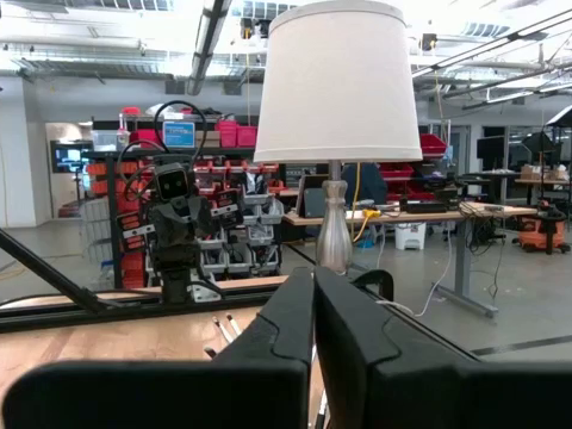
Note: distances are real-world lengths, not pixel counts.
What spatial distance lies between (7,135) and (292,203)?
14.248 feet

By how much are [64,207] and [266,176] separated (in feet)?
13.723

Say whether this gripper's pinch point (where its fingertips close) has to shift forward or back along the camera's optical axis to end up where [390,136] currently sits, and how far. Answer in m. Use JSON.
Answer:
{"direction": "forward", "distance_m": 0.396}

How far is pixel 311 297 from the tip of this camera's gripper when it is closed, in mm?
25

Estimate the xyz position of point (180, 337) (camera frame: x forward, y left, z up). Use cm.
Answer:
(61.0, 16.9, -19.7)

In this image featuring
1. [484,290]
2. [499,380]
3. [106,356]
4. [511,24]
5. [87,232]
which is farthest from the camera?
[511,24]

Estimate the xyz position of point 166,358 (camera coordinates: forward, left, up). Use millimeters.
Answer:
(546, 172, -206)

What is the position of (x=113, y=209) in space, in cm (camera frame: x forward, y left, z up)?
(245.5, 111.5, 3.4)

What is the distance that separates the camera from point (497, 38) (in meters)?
4.588

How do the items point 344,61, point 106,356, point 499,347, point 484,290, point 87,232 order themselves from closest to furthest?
point 344,61
point 106,356
point 499,347
point 87,232
point 484,290

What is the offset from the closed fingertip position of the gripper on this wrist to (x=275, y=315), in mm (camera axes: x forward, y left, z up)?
(-35, 8, 0)

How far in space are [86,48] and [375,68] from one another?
4982 mm

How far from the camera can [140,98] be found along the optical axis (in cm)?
519.5

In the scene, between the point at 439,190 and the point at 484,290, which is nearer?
the point at 439,190

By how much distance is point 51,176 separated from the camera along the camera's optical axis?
5205 mm

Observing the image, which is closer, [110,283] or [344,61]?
[344,61]

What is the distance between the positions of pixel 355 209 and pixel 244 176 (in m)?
0.832

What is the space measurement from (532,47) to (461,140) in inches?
56.65

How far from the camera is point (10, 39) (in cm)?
395.2

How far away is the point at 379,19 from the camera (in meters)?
0.496

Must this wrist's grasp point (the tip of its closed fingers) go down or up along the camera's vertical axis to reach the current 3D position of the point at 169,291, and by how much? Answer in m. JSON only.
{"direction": "down", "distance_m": 0.123}

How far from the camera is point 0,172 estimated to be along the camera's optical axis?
485.6 cm

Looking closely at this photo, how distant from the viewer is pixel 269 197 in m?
2.295

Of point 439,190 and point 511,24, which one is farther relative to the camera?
point 511,24

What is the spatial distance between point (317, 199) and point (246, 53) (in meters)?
2.966

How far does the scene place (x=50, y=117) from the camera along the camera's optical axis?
4.985m

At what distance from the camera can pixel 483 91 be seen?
5.557 meters
